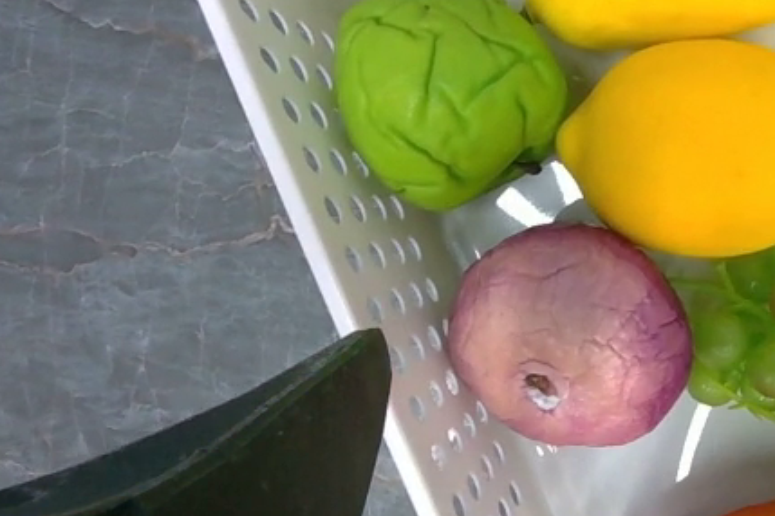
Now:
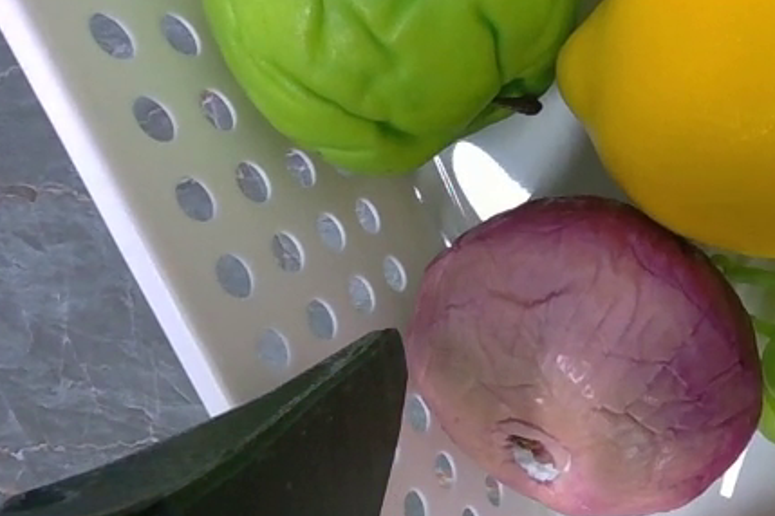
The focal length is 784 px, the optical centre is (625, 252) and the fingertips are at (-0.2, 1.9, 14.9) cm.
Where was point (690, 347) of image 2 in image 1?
[646, 304]
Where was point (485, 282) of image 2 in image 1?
[513, 267]
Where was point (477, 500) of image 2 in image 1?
[487, 455]
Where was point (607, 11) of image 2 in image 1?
[589, 105]
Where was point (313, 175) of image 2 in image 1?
[384, 214]
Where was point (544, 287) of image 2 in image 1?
[554, 266]
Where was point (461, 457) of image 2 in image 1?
[480, 413]
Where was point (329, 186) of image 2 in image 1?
[392, 223]
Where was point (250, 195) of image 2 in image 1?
[356, 216]
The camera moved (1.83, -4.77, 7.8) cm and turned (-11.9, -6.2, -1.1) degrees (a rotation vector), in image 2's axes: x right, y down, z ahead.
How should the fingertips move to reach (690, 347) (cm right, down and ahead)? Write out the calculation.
In image 1: (646, 304)
Lens distortion: small
Corrected for the turn = (646, 304) rotated by (11.9, 6.2, 1.1) degrees = (733, 141)
Parallax in y = 141 - 347 = -206 px
Pixels from centre = 141 - 252 = -111 px
Depth = (focal length · move down - pixels from centre · move ahead) / parallax = (784 · (-4.77) - (-111) · 7.8) / (-206) = (-3739.68 - (-865.8)) / (-206) = -2873.88 / (-206) = 14.0 cm
Right of the camera = (x - centre x) · depth / focal length = (690 - 625) · 14.0 / 784 = 1.2 cm
Down from the camera = (y - centre y) · depth / focal length = (347 - 252) · 14.0 / 784 = 1.7 cm
From the fingertips = (right, down, depth) - fingertips = (1.2, 1.7, 14.0) - (-0.2, 1.9, 14.9) = (1.4, -0.2, -0.9) cm
If I closed now, would that point be between the fingertips? yes
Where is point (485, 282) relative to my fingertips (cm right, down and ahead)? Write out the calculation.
In image 1: (513, 267)
Lens distortion: small
Corrected for the turn = (513, 267) rotated by (11.9, 6.2, 1.1) degrees = (599, 102)
Parallax in y = 102 - 282 = -180 px
Pixels from centre = 102 - 252 = -150 px
Depth = (focal length · move down - pixels from centre · move ahead) / parallax = (784 · (-4.77) - (-150) · 7.8) / (-180) = (-3739.68 - (-1170)) / (-180) = -2569.68 / (-180) = 14.3 cm
Right of the camera = (x - centre x) · depth / focal length = (485 - 625) · 14.3 / 784 = -2.6 cm
Down from the camera = (y - centre y) · depth / focal length = (282 - 252) · 14.3 / 784 = 0.5 cm
From the fingertips = (right, down, depth) - fingertips = (-2.6, 0.5, 14.3) - (-0.2, 1.9, 14.9) = (-2.4, -1.4, -0.6) cm
If I closed now, would that point be between the fingertips? maybe
